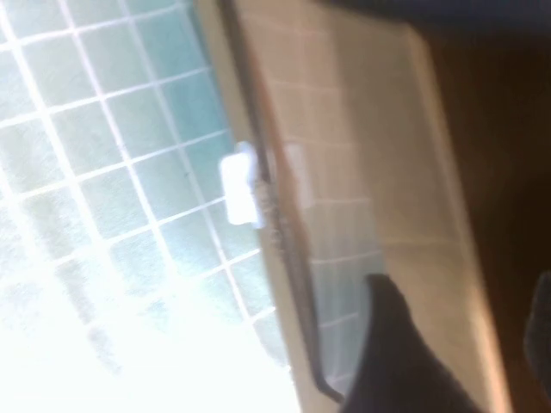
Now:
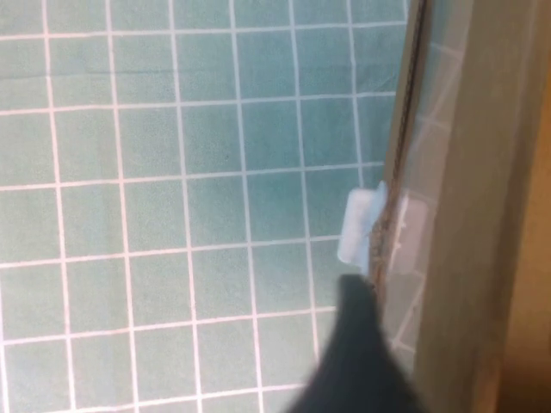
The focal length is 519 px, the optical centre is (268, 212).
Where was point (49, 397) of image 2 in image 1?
out of view
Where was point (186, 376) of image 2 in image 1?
out of view
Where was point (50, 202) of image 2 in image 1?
out of view
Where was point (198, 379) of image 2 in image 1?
out of view
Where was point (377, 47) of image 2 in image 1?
out of view
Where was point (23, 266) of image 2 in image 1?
out of view
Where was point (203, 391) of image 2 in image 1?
out of view
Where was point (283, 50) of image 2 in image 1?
out of view
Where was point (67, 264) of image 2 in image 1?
out of view
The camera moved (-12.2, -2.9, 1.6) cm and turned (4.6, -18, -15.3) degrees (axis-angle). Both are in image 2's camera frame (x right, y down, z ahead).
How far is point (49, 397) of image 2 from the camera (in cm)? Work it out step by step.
Match in image 1: out of view, so can't triangulate
Depth ≈ 33.3 cm
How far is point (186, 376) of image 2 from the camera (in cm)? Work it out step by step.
Match in image 1: out of view, so can't triangulate
Depth ≈ 34.3 cm
